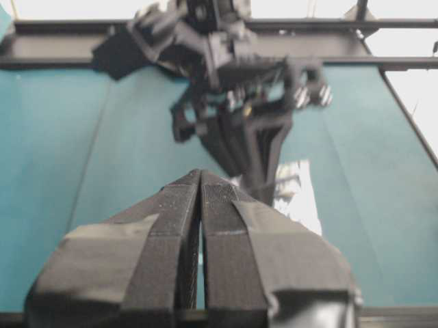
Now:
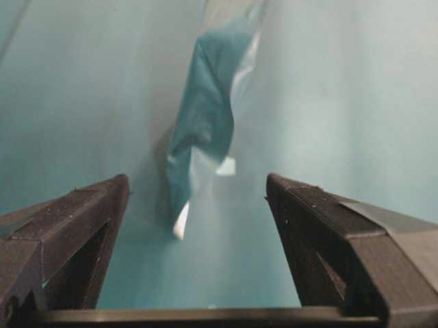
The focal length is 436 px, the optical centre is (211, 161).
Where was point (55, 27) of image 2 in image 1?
[110, 187]
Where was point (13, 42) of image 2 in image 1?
[89, 197]
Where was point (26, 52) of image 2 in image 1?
[97, 202]
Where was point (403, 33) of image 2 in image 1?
[305, 161]
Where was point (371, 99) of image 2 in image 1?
[287, 201]
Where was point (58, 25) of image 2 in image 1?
[112, 185]
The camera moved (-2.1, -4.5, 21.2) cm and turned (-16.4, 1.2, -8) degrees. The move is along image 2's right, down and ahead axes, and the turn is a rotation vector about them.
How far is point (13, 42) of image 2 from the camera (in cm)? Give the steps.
Match in image 1: (89, 197)
Lens distortion: small
Without the rotation = (89, 197) rotated by (16.4, -1.2, 8) degrees = (81, 52)
Parallax in x = 81 − 13 = 68 px
Pixels from centre = 81 − 211 = -130 px
Depth = (focal length × move right − pixels from centre × move ahead) ÷ parallax = (436 × (-2.1) − (-130) × 21.2) ÷ 68 = (-915.6 − (-2756)) ÷ 68 = 1840.4 ÷ 68 = 27.1 cm
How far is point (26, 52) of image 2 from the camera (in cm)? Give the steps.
Match in image 1: (97, 202)
Lens distortion: small
Without the rotation = (97, 202) rotated by (16.4, -1.2, 8) degrees = (89, 59)
Parallax in x = 89 − 26 = 63 px
Pixels from centre = 89 − 211 = -122 px
Depth = (focal length × move right − pixels from centre × move ahead) ÷ parallax = (436 × (-2.1) − (-122) × 21.2) ÷ 63 = (-915.6 − (-2586.4)) ÷ 63 = 1670.8 ÷ 63 = 26.5 cm
